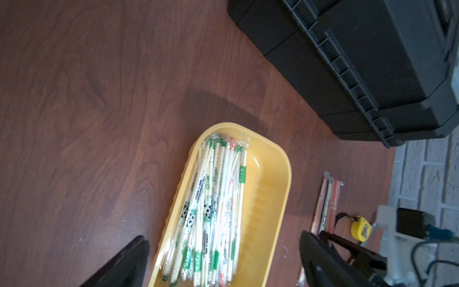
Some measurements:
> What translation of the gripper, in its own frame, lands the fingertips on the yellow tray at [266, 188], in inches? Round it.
The hand-frame displacement from the fingertips to the yellow tray at [266, 188] is 3 inches to the right, 4 inches down and 6 inches forward.
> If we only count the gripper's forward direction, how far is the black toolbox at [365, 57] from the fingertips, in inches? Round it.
About 7 inches.
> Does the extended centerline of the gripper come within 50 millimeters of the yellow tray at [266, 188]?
No.
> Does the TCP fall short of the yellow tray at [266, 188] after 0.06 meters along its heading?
Yes.
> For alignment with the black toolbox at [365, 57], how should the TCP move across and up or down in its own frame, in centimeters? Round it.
The gripper should go 18 centimeters to the right and 9 centimeters up.
